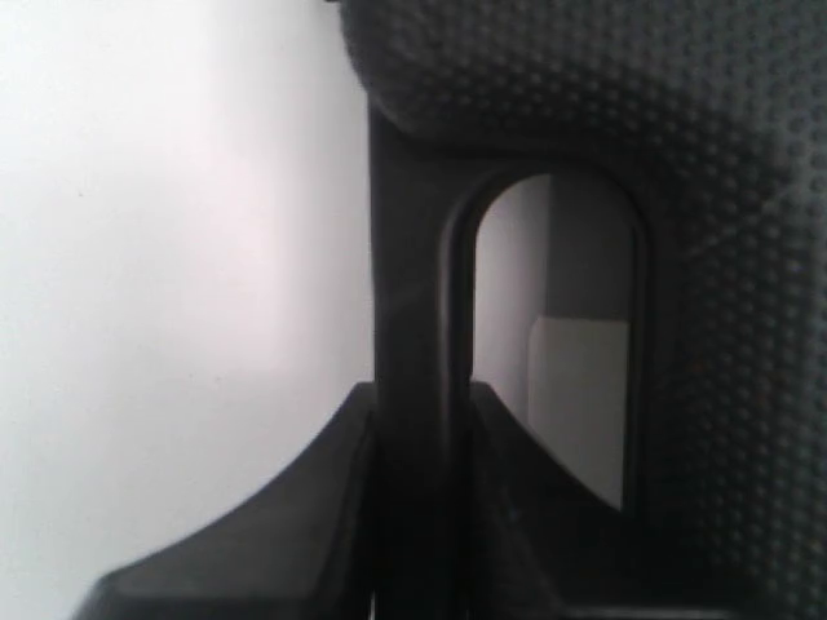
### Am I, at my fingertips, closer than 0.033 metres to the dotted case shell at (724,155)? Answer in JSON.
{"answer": false}

